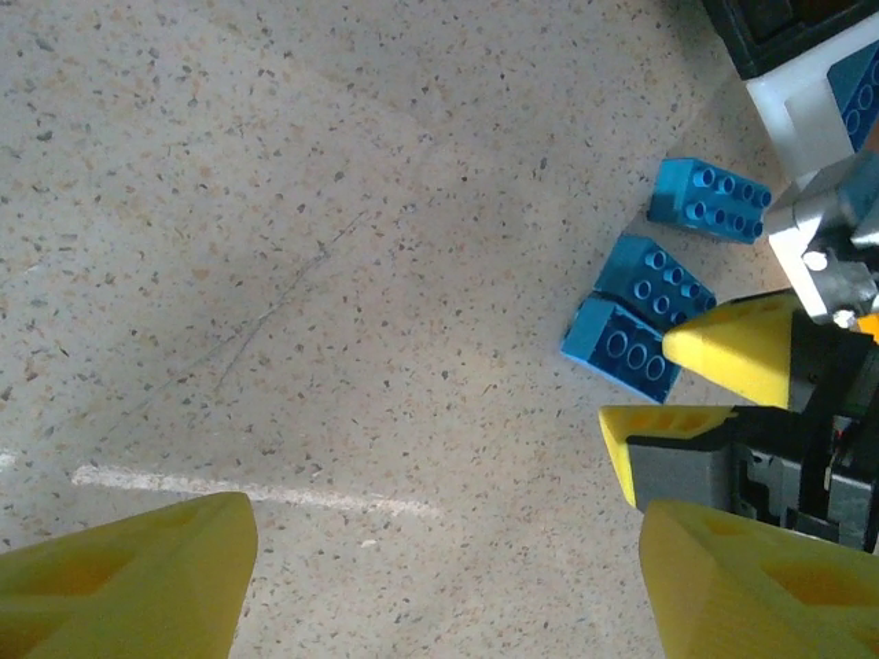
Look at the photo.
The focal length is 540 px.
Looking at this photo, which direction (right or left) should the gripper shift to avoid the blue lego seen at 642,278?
left
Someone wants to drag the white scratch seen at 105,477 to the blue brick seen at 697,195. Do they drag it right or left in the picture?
right
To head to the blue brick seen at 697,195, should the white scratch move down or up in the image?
up
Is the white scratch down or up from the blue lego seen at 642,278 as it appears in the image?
down
